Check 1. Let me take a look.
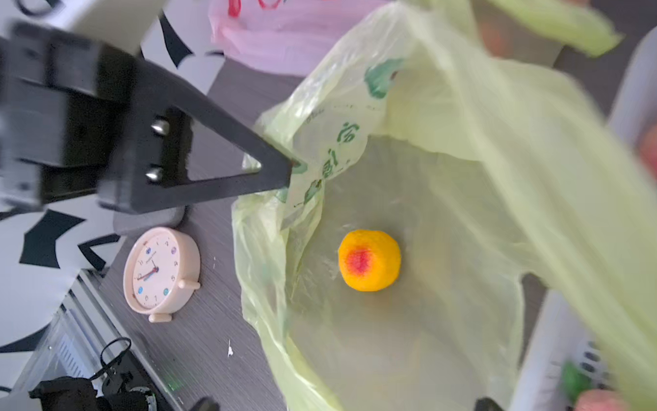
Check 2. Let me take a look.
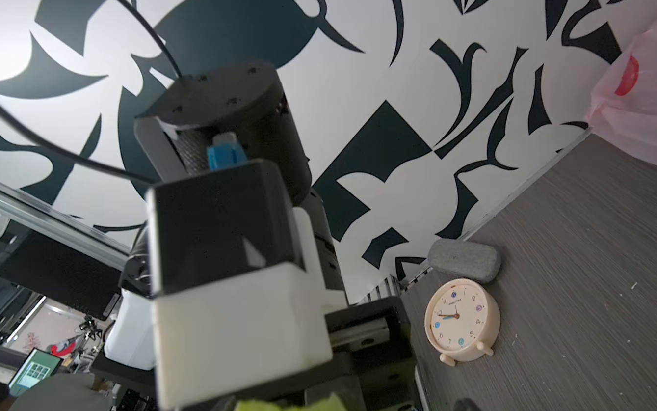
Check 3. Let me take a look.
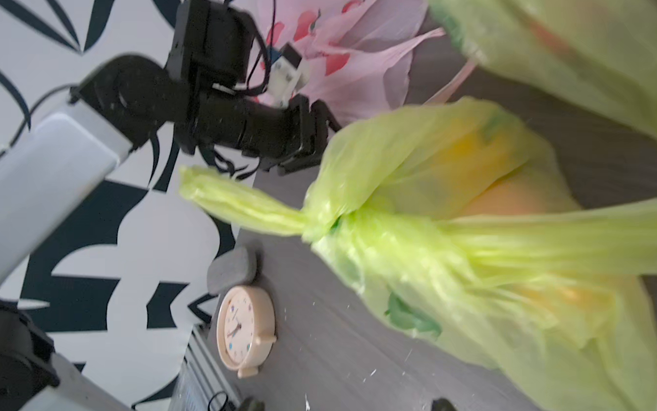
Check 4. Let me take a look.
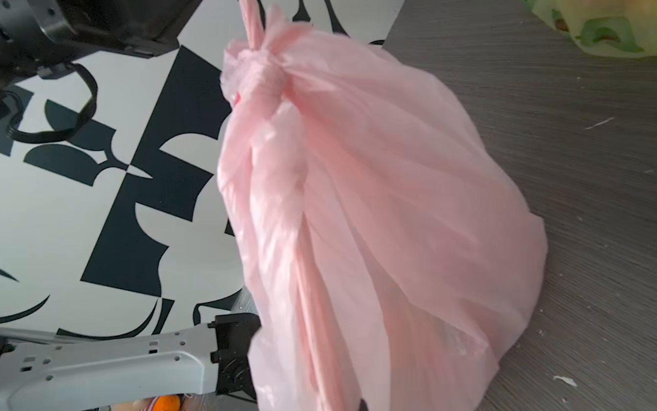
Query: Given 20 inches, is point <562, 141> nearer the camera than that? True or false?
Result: True.
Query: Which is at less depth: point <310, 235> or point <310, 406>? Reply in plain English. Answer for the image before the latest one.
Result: Point <310, 235>, it seems.
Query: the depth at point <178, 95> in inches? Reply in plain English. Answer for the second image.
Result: 6.1 inches, roughly.
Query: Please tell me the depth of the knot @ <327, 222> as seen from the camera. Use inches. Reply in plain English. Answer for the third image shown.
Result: It's about 7.7 inches away.
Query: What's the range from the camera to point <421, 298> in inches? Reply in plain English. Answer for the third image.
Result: Close to 6.6 inches.
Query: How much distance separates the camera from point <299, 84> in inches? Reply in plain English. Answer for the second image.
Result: It's 21.6 inches away.
